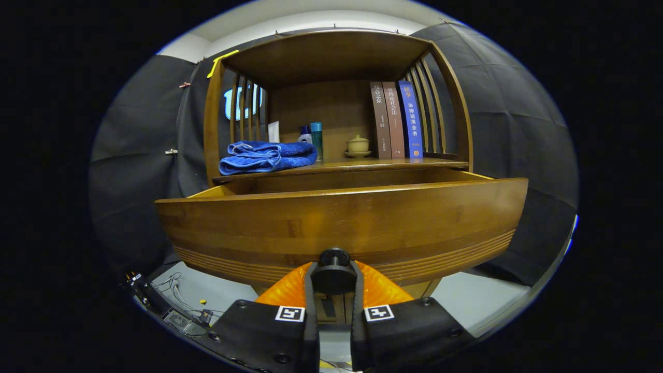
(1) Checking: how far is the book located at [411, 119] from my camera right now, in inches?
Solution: 15.1
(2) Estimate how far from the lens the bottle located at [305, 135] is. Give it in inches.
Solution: 21.0
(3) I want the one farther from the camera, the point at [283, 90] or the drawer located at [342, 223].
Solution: point at [283, 90]
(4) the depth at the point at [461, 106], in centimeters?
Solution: 21.9
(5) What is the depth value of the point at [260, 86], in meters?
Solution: 0.467
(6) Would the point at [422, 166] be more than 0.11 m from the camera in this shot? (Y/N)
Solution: Y
